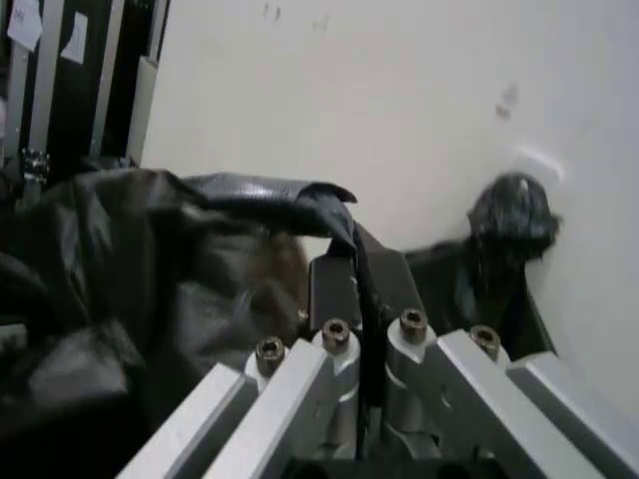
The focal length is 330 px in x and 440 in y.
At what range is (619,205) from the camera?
303 millimetres

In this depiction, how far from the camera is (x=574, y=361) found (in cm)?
32.1

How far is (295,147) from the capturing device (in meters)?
0.52

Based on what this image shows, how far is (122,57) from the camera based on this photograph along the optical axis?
109.4cm

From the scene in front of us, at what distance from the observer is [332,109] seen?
0.48m

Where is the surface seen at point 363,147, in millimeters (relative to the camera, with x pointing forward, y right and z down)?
(455, 68, -100)

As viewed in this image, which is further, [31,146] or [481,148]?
[31,146]

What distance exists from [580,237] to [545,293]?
0.173 ft

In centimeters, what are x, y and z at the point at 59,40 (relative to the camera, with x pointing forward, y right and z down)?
(95.5, -76.0, -45.1)

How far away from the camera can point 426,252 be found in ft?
1.29

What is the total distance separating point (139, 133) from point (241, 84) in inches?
25.10

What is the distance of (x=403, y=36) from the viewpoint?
423 millimetres

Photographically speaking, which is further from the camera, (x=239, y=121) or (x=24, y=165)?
(x=24, y=165)

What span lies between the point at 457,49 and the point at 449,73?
0.072 ft

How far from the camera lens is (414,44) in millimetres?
415

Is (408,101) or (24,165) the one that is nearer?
(408,101)

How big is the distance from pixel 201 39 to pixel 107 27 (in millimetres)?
607
